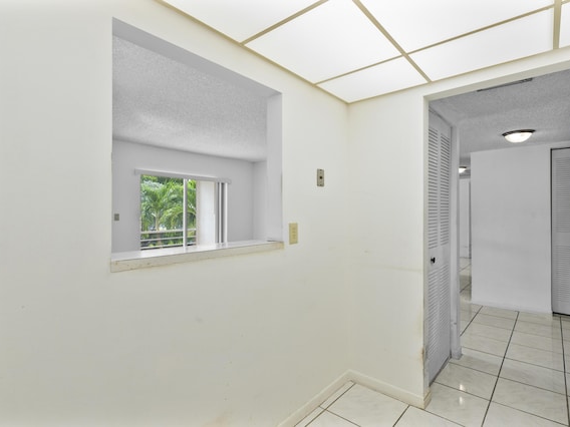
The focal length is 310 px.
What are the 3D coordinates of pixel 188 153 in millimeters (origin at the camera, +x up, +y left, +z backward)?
(1094, 1762, -5711)

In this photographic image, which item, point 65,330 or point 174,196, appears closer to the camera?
point 65,330

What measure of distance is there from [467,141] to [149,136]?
4.28 m

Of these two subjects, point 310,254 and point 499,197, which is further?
point 499,197

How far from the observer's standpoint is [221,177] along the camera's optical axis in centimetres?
646

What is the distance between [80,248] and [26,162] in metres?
0.31

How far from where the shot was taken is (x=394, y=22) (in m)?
1.35

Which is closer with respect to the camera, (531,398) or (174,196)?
(531,398)

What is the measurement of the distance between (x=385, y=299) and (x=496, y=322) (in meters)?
2.33

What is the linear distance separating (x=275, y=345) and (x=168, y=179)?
17.8 ft

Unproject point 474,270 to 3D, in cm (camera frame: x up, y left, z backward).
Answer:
(-81, -271, -430)

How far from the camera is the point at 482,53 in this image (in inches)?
63.3

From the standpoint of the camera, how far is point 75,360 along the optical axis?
1094mm

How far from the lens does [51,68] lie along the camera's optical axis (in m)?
1.04

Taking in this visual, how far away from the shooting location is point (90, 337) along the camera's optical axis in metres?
1.13

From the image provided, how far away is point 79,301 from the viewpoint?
1.10 meters

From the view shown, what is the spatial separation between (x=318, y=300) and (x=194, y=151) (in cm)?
439

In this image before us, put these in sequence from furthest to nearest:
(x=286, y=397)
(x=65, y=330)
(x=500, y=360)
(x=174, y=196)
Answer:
(x=174, y=196) > (x=500, y=360) > (x=286, y=397) > (x=65, y=330)

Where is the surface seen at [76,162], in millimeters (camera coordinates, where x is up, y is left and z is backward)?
(176, 719, -1095)

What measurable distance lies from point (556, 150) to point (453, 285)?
2608 millimetres

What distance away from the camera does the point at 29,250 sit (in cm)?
100

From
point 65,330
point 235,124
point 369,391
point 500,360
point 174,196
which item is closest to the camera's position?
point 65,330

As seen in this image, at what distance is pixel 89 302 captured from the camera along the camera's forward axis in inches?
44.1
